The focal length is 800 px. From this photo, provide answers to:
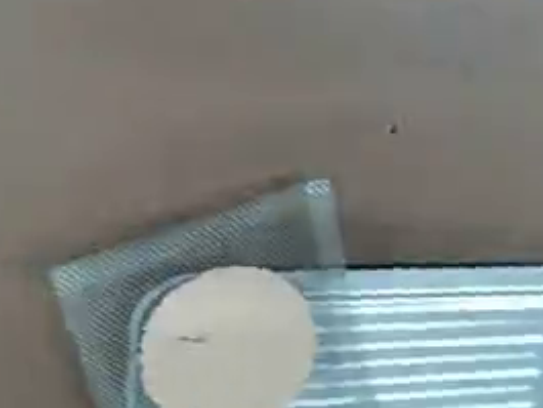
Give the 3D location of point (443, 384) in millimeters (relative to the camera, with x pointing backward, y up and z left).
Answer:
(-417, -96, -91)

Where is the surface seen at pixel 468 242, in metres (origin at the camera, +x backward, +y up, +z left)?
(-0.403, -0.020, -0.099)

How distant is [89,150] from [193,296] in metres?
0.08

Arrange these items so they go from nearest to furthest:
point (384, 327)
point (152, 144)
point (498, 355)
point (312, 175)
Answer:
point (152, 144)
point (312, 175)
point (384, 327)
point (498, 355)

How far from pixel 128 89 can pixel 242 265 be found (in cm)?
9.5

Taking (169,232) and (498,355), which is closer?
(169,232)

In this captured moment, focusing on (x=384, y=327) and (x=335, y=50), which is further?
(x=384, y=327)

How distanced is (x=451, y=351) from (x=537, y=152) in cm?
11.1

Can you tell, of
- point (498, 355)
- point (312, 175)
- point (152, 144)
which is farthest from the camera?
point (498, 355)

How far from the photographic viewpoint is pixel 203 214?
0.36 metres

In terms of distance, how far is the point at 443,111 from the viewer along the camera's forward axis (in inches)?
14.99

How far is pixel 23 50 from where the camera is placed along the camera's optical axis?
31.7 centimetres

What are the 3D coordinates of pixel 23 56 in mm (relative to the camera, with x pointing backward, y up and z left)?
(-318, 58, 99)

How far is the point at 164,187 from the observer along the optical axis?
348 millimetres

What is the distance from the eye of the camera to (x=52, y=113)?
327 mm

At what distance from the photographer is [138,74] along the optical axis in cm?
33.4

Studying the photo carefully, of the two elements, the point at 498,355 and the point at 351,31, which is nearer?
the point at 351,31

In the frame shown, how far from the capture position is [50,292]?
0.34 m

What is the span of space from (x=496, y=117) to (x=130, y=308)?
0.20 m

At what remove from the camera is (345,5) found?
35.3 cm

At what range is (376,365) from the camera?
40.1cm

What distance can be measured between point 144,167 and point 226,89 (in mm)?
49

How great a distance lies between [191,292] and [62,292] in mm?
56
